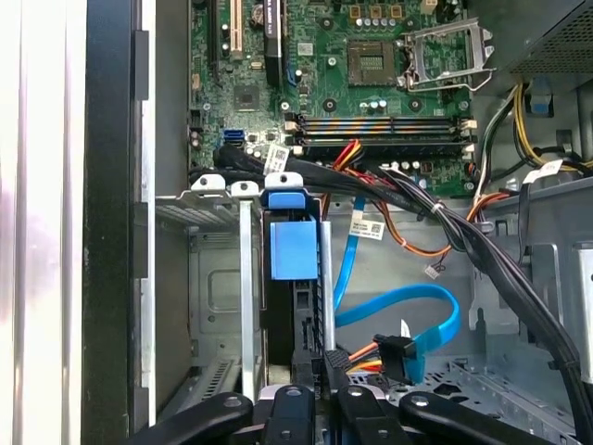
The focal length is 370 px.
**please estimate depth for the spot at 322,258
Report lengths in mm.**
176

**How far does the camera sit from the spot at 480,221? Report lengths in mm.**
293

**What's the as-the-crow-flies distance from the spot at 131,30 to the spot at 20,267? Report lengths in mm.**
260

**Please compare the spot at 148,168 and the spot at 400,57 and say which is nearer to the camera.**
spot at 148,168

